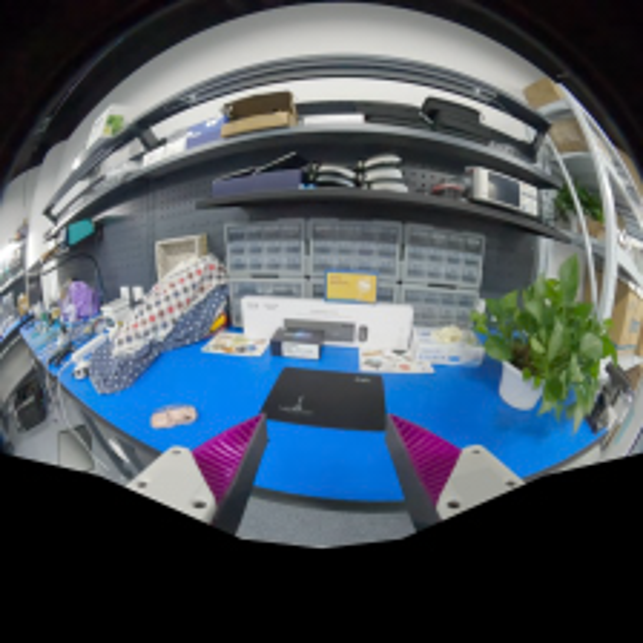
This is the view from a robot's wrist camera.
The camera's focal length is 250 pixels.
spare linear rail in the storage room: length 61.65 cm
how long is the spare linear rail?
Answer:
61.65 cm
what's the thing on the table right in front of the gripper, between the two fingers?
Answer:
It's a flat black box or case.
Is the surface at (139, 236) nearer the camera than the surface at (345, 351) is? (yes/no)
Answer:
no
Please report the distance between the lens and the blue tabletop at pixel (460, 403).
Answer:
0.506 metres
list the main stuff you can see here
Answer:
Gripper fingers, blue table, boxes, plant, cloth, shelves, clear drawers
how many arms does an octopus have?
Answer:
Eight
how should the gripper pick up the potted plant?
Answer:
Grip it gently by the pot, not the leaves, and keep it upright.
